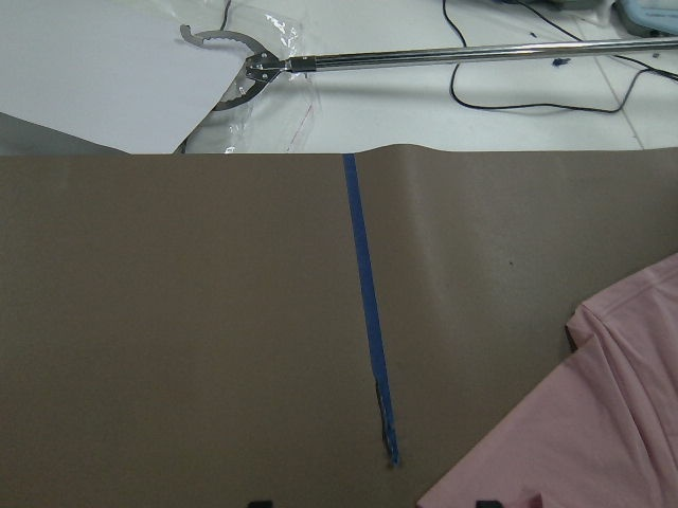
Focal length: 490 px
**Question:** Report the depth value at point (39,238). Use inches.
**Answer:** The camera is 14.5 in from point (39,238).

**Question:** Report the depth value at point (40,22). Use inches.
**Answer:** The camera is 22.8 in from point (40,22).

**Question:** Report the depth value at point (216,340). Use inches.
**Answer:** The camera is 13.5 in from point (216,340).

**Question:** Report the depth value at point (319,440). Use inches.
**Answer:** The camera is 12.5 in from point (319,440).

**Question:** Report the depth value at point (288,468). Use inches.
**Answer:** The camera is 12.1 in from point (288,468).

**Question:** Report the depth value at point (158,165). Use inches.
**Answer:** The camera is 16.2 in from point (158,165).

